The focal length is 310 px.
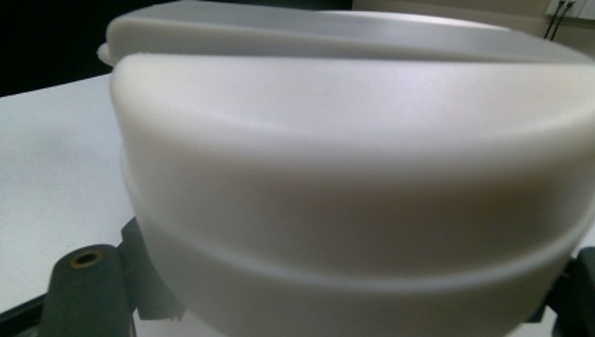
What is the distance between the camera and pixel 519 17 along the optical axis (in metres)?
1.07

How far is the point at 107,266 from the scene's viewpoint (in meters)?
0.06

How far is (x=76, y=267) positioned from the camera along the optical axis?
0.201 feet

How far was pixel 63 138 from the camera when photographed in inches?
10.01

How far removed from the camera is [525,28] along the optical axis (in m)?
1.08

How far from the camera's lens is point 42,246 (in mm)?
165

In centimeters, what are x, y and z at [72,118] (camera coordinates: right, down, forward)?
(-21.0, -4.6, 28.2)

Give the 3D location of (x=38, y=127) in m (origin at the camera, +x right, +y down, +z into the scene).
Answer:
(-0.230, -0.037, 0.269)

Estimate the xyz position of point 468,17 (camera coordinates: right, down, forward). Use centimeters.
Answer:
(65.0, -57.3, 115.1)

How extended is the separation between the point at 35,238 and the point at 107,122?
13.6cm

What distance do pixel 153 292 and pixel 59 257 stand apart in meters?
0.13

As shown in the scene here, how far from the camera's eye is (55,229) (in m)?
0.17

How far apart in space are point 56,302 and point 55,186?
0.641ft

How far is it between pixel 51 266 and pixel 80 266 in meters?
0.13

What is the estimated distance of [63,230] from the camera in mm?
173

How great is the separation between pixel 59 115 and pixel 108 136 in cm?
7.7

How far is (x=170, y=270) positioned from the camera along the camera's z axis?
0.07m
